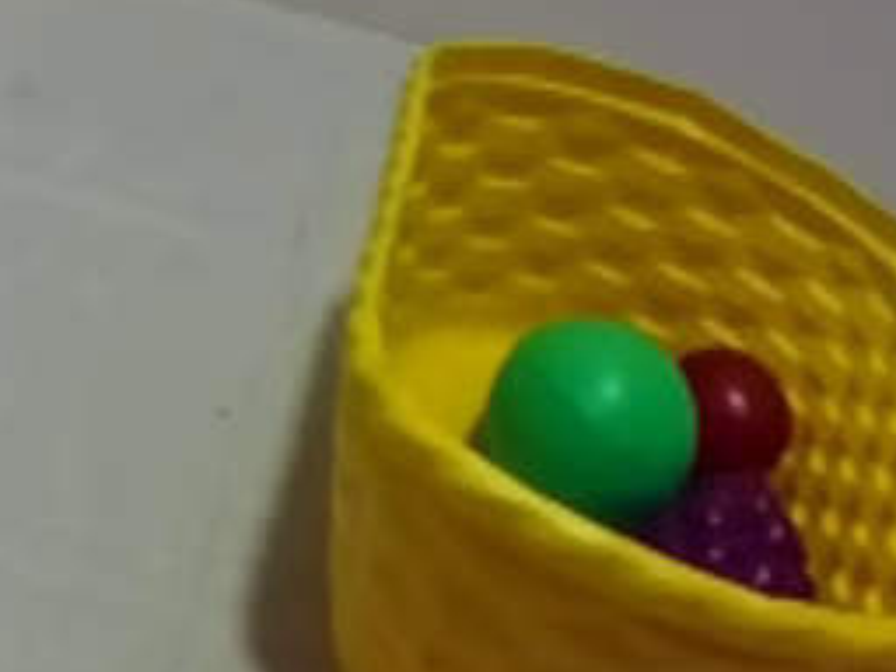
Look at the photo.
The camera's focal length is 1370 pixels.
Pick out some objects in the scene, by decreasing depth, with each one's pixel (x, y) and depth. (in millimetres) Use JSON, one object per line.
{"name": "red ball", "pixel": [743, 414], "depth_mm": 401}
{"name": "green ball", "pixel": [596, 418], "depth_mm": 364}
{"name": "purple toy grapes", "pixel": [733, 530], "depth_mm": 347}

